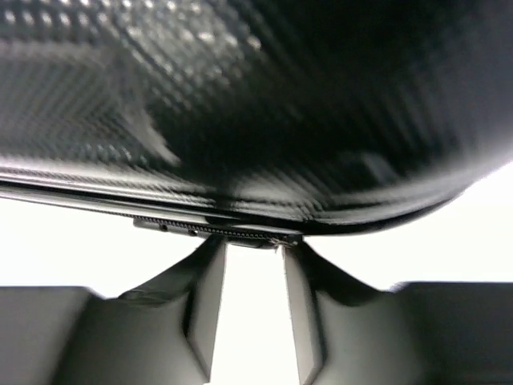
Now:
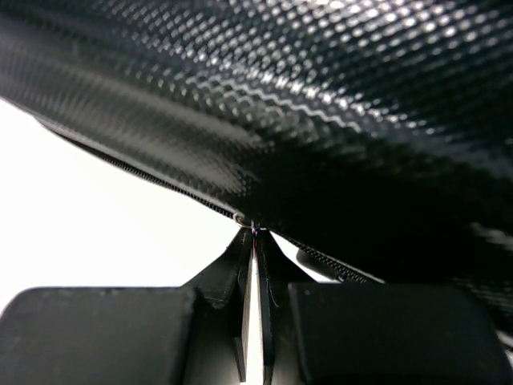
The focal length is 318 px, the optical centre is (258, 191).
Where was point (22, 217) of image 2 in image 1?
out of view
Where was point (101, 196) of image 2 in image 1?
[4, 240]
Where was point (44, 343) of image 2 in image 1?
on the gripper
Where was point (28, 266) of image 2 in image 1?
out of view
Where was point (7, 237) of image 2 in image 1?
out of view
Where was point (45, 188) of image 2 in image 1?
out of view
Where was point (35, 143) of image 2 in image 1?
out of view
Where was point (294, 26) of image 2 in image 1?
out of view
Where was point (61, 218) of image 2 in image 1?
out of view
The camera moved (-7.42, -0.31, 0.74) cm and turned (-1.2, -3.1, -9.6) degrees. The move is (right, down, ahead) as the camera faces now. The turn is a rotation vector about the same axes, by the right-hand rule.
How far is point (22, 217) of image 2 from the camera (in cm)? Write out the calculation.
Match in image 1: out of view, so can't triangulate
Depth ≈ 29.3 cm
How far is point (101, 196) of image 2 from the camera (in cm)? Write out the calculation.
Match in image 1: (4, 240)
Lens distortion: too large to triangulate
Depth ≈ 27.9 cm
